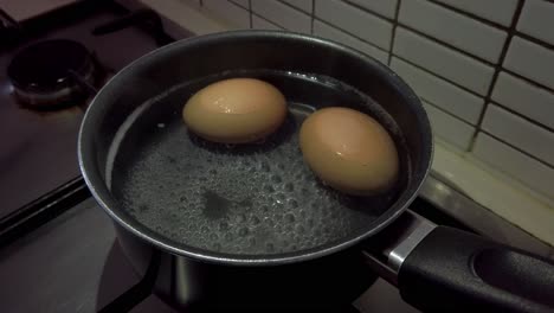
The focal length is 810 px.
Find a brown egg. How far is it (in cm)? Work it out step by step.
Pixel: (236, 110)
Edges: (182, 115), (285, 106)
Size in pixels = √((285 - 182)² + (115 - 106)²) = 103 px
Physical size ≈ 6.5 cm
Depth = focal length × physical size / size in pixels = 810 × 6.5 / 103 = 51.1 cm
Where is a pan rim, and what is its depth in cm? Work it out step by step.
Pixel: (245, 257)
Edges: (85, 179), (430, 158)
Size in pixels = √((430 - 85)² + (179 - 158)²) = 346 px
Physical size ≈ 17.2 cm
Depth = focal length × physical size / size in pixels = 810 × 17.2 / 346 = 40.3 cm
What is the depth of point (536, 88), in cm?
45.0
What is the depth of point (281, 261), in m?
0.391
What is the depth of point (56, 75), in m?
0.567
